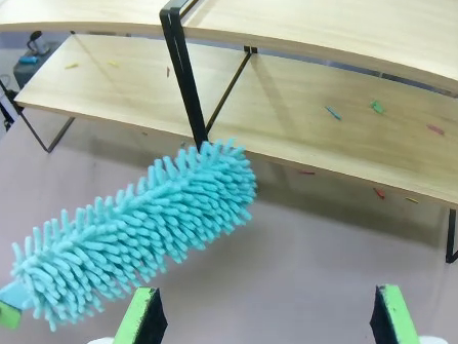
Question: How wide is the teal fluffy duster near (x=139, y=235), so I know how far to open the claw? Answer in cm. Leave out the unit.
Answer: 9.1

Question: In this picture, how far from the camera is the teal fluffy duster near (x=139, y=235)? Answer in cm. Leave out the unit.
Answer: 34.7

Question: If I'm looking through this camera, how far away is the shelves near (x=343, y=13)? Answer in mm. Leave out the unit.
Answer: 333

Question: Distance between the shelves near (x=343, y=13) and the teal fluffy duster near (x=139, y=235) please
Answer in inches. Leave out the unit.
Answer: 11.7

